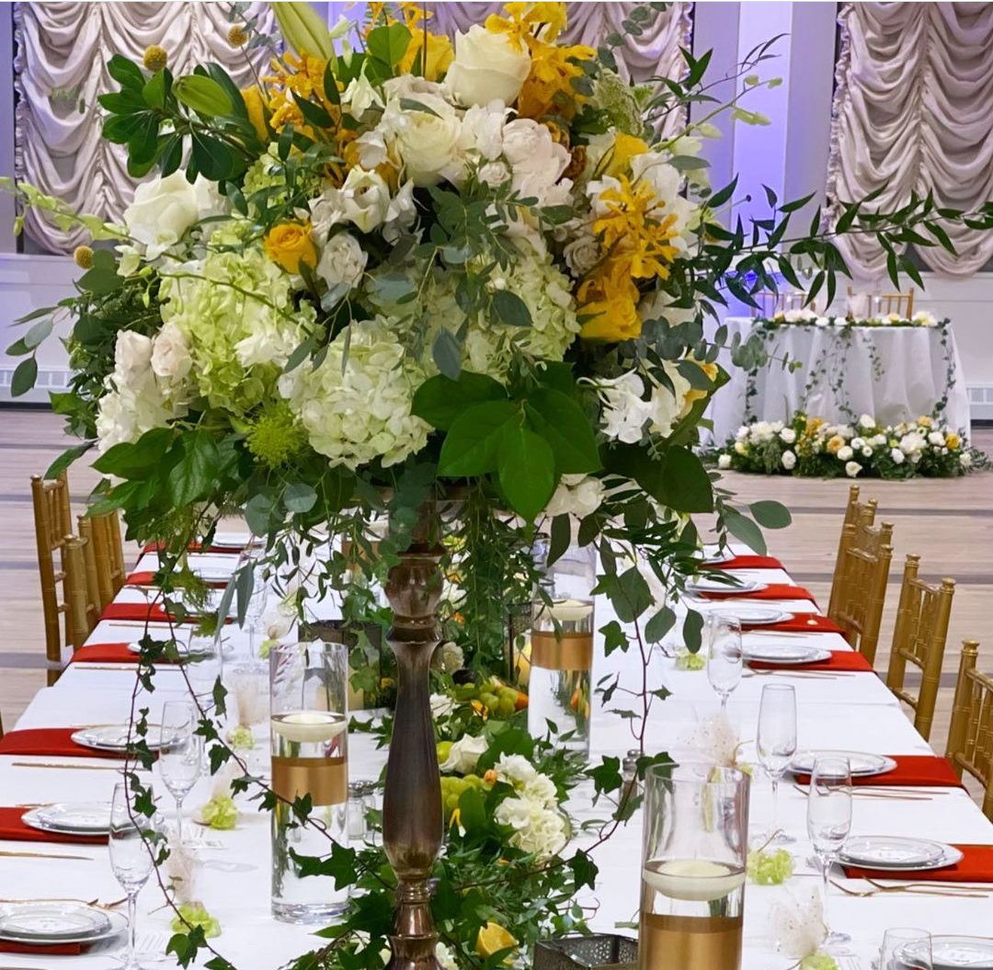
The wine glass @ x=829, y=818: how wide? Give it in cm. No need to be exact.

6

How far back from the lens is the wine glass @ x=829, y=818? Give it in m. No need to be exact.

3.25

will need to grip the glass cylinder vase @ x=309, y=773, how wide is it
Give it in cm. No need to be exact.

10

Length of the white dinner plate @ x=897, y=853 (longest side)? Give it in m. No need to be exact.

0.18

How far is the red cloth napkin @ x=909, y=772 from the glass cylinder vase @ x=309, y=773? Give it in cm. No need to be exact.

120

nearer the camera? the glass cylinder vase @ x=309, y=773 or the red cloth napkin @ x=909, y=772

glass cylinder vase

